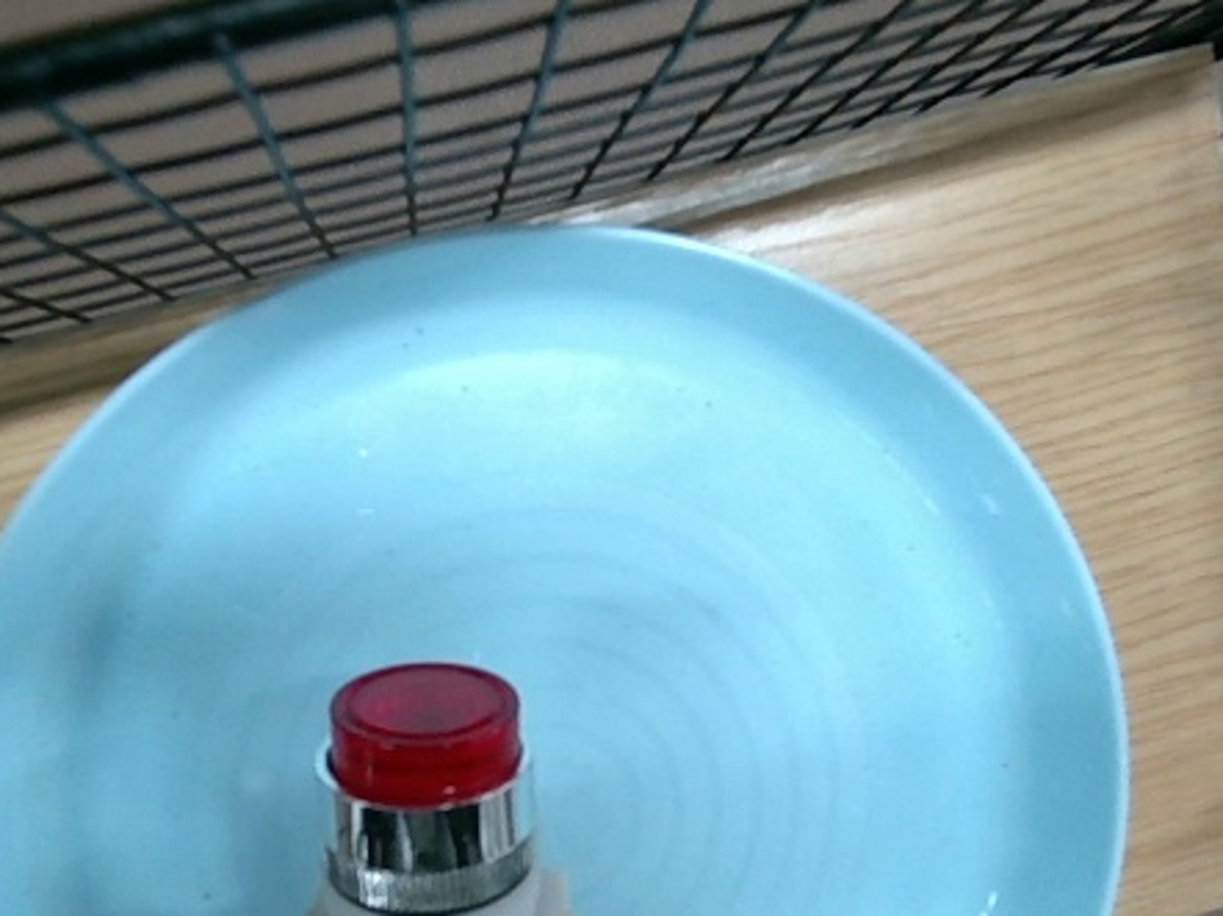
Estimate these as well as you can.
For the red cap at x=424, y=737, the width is 2.3 cm.
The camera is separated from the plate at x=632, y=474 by 19.3 cm.
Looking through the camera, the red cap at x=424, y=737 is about 13.3 cm away.
